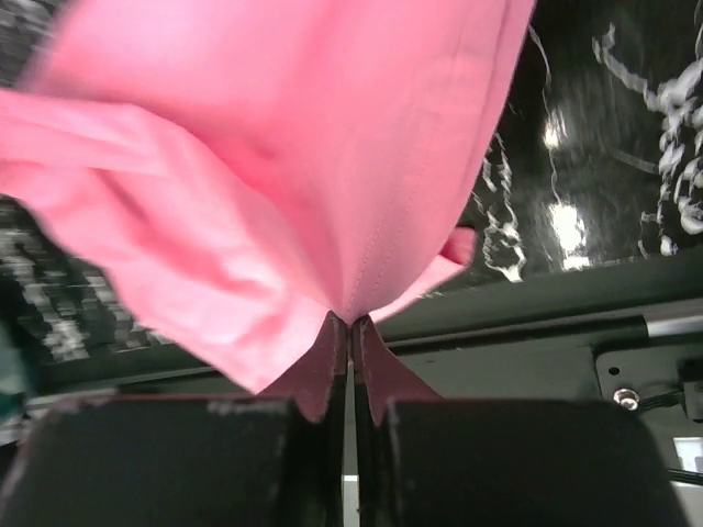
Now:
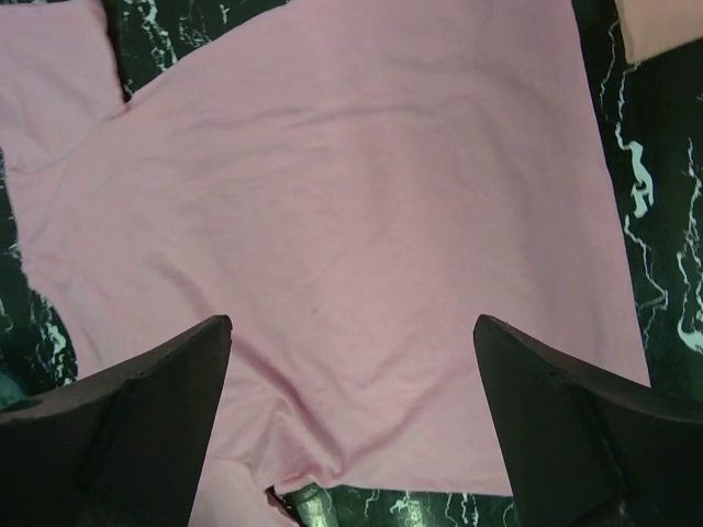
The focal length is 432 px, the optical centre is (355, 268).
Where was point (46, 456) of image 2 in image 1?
on the gripper
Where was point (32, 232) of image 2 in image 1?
out of view
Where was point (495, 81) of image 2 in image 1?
out of view
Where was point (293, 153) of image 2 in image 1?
out of view
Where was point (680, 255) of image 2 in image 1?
out of view
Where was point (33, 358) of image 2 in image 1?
out of view
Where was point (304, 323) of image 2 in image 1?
out of view
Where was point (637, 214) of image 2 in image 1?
out of view
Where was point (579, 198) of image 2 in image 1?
out of view
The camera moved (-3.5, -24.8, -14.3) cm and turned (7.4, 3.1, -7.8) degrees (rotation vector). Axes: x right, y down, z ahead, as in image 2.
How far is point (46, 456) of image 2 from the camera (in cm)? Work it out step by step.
In image 1: it moves with the camera, so can't triangulate
Estimated depth ≈ 6.1 cm
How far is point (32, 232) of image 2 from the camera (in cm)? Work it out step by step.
In image 1: out of view, so can't triangulate
Estimated depth ≈ 52.2 cm
